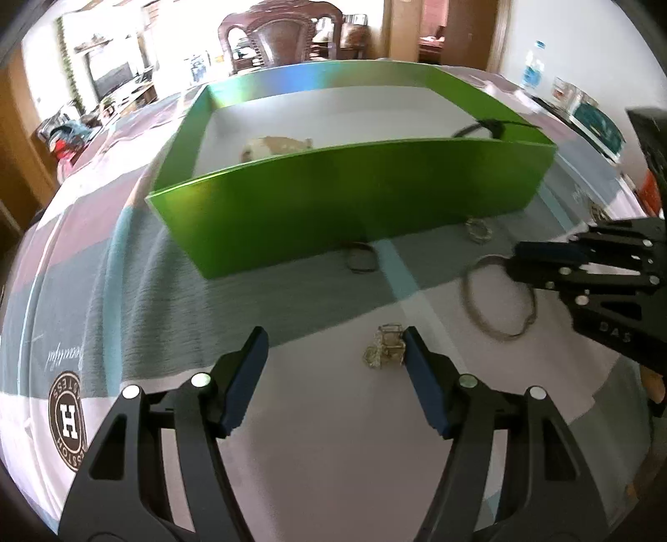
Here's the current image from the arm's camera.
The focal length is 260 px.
Prompt: Could you check which is nearer to the camera, the spot at x=427, y=197 or the spot at x=357, y=77? Answer in a sentence.
Response: The spot at x=427, y=197 sits closer.

Prompt: How far is the spot at x=475, y=356 from the spot at x=502, y=200, in meters? Answer in a sentence.
Response: It comes to 0.123 meters.

Prompt: What depth does the camera see the spot at x=292, y=49 at, in meters? Tell me briefly.
Response: Estimated at 0.655 meters.

Prompt: which one closer to camera, the spot at x=475, y=356 or the spot at x=502, y=200? Answer in a sentence.
Response: The spot at x=475, y=356 is nearer.

Prompt: is the spot at x=203, y=262 further away than 0.054 meters from cam
Reply YES or NO.
Response: YES.

Prompt: What's the range from the camera to the spot at x=178, y=145, in meters? Answer in a sentence.
Response: The spot at x=178, y=145 sits about 0.128 meters away.

